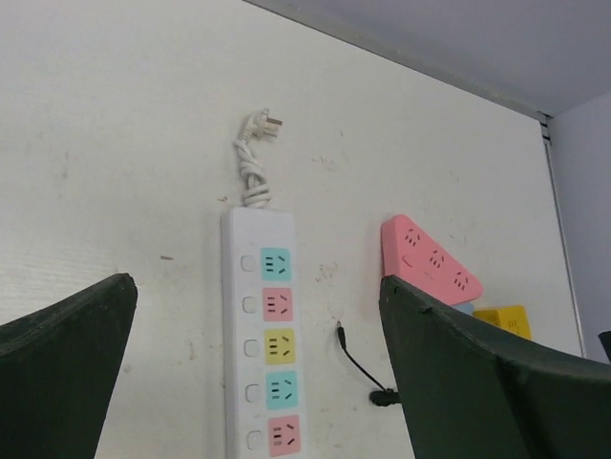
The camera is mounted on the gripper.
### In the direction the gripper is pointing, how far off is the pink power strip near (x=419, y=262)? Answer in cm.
Approx. 22.3 cm.

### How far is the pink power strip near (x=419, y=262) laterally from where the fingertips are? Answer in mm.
191 mm to the right, more or less.

